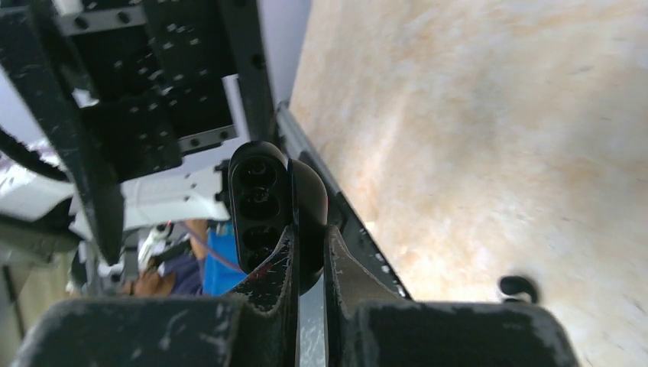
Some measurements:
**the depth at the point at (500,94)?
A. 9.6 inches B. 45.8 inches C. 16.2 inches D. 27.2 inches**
A. 9.6 inches

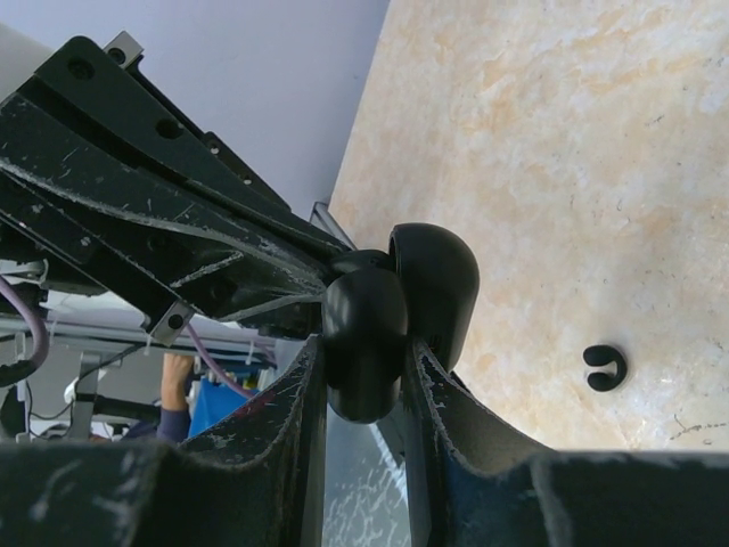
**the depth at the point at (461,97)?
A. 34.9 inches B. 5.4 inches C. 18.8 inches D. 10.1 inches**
C. 18.8 inches

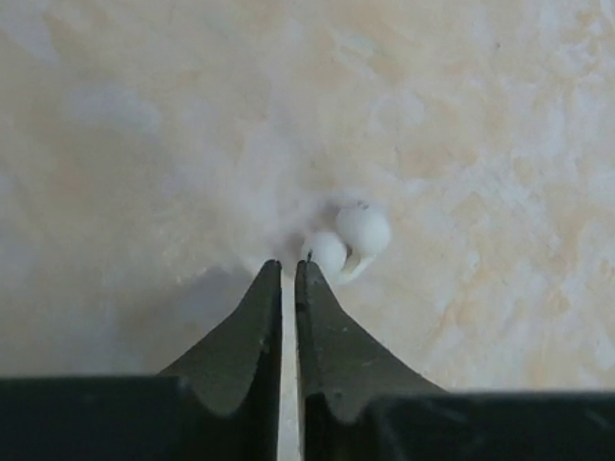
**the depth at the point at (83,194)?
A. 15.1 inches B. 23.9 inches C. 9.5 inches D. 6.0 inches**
D. 6.0 inches

